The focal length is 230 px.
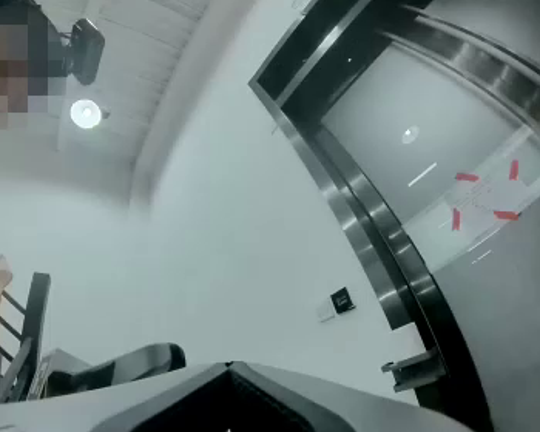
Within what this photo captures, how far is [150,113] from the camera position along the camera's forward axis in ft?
14.763

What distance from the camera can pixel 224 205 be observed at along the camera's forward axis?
1962mm

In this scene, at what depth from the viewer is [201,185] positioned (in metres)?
2.481

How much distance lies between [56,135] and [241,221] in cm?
519.5

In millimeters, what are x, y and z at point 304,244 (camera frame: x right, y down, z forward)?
(180, 144, 1198)

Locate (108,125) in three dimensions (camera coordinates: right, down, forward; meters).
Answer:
(-3.389, -2.085, 4.259)

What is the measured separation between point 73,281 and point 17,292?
2.937 ft

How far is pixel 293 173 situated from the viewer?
4.680 feet

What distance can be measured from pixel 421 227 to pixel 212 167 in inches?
78.35

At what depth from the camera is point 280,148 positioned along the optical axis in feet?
5.270

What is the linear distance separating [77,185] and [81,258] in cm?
170.0

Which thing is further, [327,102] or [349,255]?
[327,102]

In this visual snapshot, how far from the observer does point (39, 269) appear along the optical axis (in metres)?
2.505

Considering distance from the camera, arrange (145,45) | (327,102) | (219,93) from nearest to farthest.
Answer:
(327,102) < (219,93) < (145,45)

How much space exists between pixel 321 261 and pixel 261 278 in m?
0.428

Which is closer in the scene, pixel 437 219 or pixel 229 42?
pixel 437 219

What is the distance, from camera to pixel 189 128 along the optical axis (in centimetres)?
357.3

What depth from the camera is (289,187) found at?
4.654ft

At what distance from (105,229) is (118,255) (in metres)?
0.608

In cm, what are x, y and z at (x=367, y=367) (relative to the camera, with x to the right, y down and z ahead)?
(39.4, 56.1, 75.7)

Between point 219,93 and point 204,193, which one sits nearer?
point 204,193

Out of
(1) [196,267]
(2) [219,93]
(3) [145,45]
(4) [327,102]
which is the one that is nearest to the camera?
(4) [327,102]

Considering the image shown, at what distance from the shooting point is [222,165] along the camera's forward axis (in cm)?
220.1
